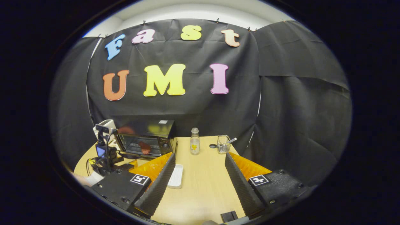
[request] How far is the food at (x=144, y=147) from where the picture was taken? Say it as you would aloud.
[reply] fifty-one centimetres
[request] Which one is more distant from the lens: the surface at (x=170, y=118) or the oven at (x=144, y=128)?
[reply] the surface at (x=170, y=118)
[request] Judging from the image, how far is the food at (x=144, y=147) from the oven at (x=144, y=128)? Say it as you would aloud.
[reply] fourteen centimetres
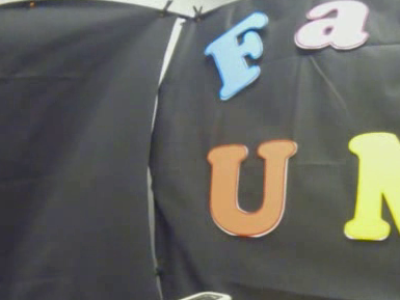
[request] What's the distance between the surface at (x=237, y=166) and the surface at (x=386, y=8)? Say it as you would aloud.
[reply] seventy-one centimetres
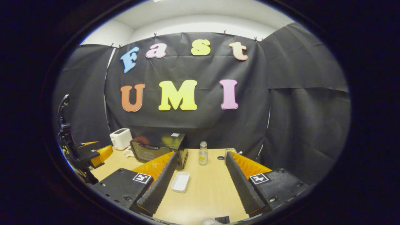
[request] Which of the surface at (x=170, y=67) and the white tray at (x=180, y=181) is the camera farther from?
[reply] the surface at (x=170, y=67)
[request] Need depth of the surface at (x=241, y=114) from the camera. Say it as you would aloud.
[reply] eighty-five centimetres
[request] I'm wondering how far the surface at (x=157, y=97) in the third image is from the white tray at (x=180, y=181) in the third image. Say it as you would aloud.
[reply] seventy-seven centimetres
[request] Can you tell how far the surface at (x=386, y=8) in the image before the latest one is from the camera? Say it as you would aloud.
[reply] eighty-four centimetres
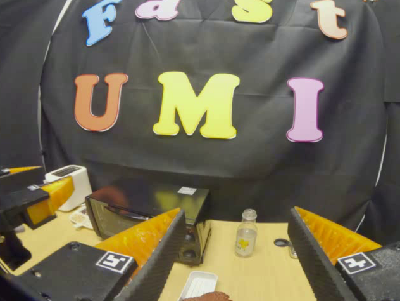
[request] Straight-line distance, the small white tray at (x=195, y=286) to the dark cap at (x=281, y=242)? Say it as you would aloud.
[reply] thirty-three centimetres
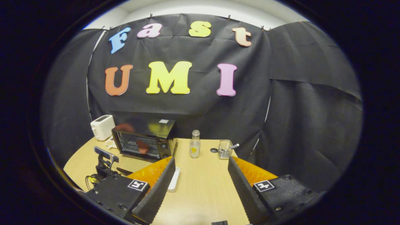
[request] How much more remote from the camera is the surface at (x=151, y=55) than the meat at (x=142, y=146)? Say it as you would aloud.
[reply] seventeen centimetres
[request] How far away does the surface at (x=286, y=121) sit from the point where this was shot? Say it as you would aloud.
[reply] sixty-three centimetres
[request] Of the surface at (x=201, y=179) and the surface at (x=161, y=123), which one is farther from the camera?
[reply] the surface at (x=161, y=123)
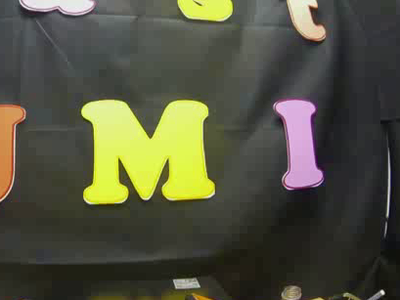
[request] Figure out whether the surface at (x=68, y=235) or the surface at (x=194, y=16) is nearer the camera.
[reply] the surface at (x=68, y=235)
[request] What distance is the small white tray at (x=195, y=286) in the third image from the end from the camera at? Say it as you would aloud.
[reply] thirty-nine centimetres
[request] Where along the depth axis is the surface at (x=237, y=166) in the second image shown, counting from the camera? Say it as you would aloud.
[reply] one hundred two centimetres
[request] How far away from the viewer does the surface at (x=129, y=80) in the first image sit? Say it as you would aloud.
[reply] sixty-eight centimetres
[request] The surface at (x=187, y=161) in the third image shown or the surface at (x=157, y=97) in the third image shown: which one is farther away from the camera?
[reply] the surface at (x=157, y=97) in the third image shown
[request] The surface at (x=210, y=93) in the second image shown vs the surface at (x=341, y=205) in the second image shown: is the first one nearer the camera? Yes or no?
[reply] no
